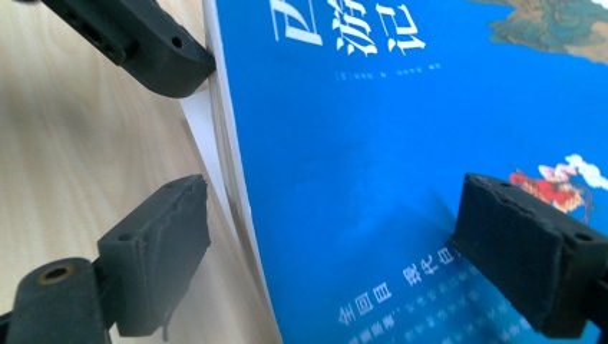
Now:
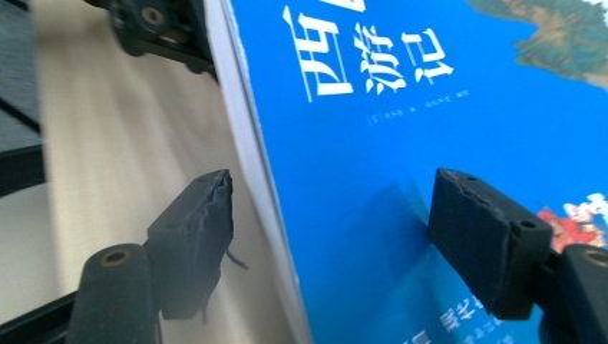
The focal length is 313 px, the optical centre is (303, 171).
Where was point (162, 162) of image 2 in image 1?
[74, 237]
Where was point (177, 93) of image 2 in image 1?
[97, 156]
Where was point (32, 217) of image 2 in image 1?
out of view
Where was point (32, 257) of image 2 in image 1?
out of view
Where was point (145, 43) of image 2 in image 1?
moved
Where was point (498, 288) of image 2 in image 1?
on the gripper
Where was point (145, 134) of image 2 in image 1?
[58, 206]
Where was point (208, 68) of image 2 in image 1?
moved
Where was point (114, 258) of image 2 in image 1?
on the gripper
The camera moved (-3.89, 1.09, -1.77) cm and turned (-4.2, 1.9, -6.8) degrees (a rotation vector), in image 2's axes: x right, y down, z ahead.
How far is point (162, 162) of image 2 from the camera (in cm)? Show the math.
In image 1: (74, 237)
Lens distortion: small
Corrected for the turn = (74, 237) rotated by (4.2, -1.9, 6.8) degrees = (55, 186)
Parallax in x = 55 − 162 = -107 px
Pixels from centre = 55 − 303 = -248 px
Depth = (focal length × move right − pixels from centre × move ahead) ÷ parallax = (313 × (-3.89) − (-248) × (-1.77)) ÷ (-107) = (-1217.57 − 438.96) ÷ (-107) = -1656.53 ÷ (-107) = 15.5 cm
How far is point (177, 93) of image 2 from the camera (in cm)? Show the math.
In image 1: (97, 156)
Lens distortion: small
Corrected for the turn = (97, 156) rotated by (4.2, -1.9, 6.8) degrees = (85, 107)
Parallax in x = 85 − 177 = -92 px
Pixels from centre = 85 − 303 = -218 px
Depth = (focal length × move right − pixels from centre × move ahead) ÷ parallax = (313 × (-3.89) − (-218) × (-1.77)) ÷ (-92) = (-1217.57 − 385.86) ÷ (-92) = -1603.43 ÷ (-92) = 17.4 cm
